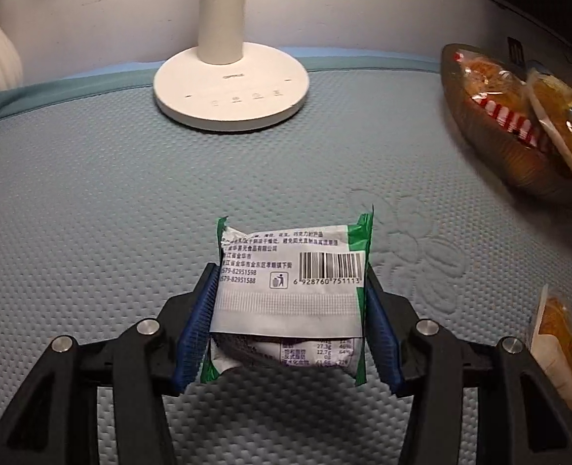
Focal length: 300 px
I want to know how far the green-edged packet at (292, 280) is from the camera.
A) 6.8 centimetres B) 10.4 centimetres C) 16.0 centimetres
B)
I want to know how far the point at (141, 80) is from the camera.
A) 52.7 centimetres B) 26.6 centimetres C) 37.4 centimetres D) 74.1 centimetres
B)
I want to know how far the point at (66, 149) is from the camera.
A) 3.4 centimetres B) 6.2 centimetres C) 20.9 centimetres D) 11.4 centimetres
C)
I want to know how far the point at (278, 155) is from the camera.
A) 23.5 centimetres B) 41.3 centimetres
A)
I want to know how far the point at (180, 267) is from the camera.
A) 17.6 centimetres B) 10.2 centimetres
A)
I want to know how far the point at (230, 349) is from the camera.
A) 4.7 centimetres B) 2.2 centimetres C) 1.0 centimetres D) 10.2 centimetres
D)
